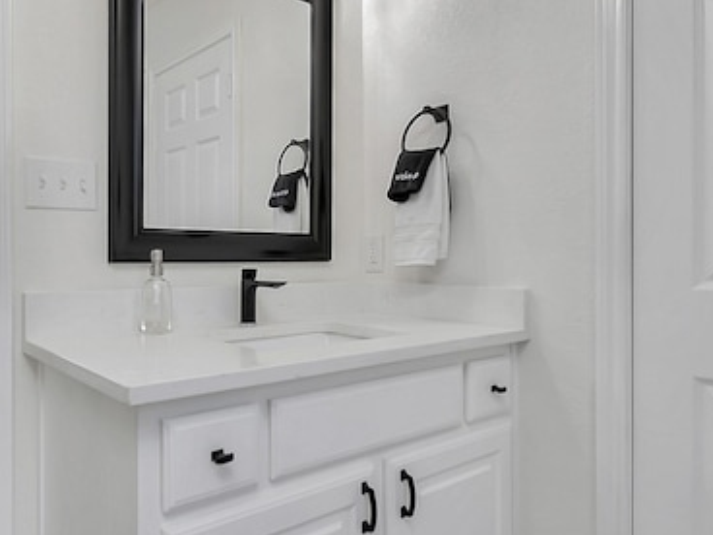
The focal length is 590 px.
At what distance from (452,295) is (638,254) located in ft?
1.58

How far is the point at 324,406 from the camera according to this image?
1125 mm

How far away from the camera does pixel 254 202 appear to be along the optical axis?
1.68 metres

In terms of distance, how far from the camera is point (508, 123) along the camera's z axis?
1.66 meters

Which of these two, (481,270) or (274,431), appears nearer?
(274,431)

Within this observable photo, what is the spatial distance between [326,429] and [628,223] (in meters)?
0.86

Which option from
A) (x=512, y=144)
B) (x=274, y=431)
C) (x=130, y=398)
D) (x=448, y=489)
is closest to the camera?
(x=130, y=398)

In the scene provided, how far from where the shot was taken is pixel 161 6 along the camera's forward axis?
141 centimetres

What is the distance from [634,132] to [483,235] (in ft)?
1.43

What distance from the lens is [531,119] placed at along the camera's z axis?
1.62 metres

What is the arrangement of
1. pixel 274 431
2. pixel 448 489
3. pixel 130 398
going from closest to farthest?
pixel 130 398 < pixel 274 431 < pixel 448 489

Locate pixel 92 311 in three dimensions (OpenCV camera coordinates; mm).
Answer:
(-606, 101, 1272)

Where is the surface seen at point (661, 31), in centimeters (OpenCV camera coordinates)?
(66, -52, 143)

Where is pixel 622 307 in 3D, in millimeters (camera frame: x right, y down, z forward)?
(596, 90, 1486)

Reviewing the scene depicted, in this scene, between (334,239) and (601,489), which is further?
(334,239)

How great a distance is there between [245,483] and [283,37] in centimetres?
129

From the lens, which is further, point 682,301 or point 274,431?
point 682,301

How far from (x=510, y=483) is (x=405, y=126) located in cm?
104

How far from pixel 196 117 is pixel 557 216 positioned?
0.96 m

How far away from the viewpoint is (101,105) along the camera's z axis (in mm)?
1306

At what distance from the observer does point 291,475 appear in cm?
108

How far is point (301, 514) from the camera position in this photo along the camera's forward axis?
1.08 metres

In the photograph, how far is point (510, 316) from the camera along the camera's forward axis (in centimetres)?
165
